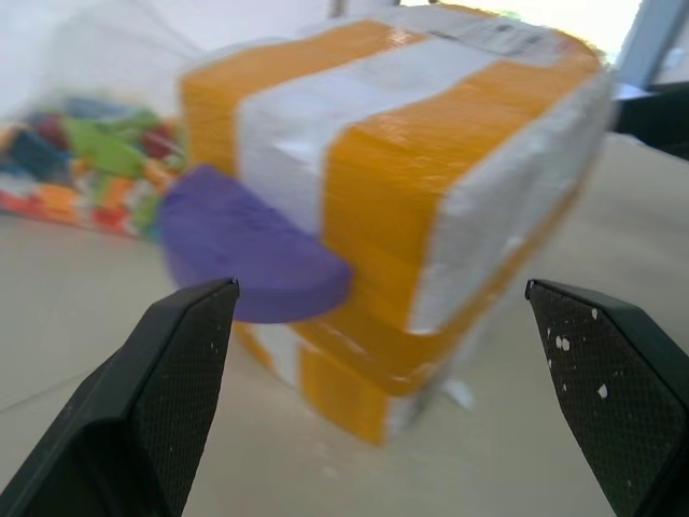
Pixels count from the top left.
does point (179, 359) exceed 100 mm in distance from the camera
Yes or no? no
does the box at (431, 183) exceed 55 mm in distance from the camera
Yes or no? yes
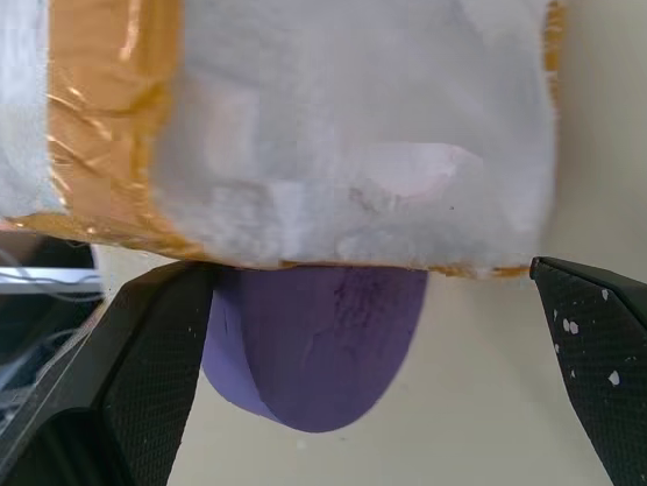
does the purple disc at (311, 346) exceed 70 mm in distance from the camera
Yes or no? yes
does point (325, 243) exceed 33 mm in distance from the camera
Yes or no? yes
